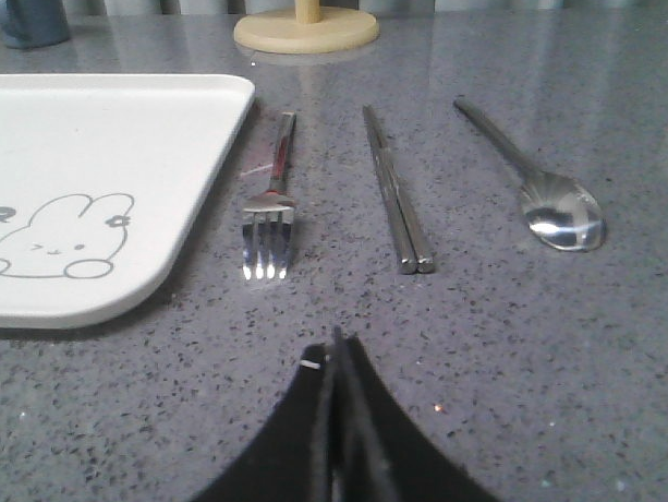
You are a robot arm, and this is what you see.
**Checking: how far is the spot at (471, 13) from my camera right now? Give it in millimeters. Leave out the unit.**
612

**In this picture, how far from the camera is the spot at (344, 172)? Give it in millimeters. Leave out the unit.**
301

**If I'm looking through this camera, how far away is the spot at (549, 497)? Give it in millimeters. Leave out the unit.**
148

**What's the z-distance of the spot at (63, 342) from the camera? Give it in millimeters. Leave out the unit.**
198

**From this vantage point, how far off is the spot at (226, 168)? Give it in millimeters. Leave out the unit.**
309

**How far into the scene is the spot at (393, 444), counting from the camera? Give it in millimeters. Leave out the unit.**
76

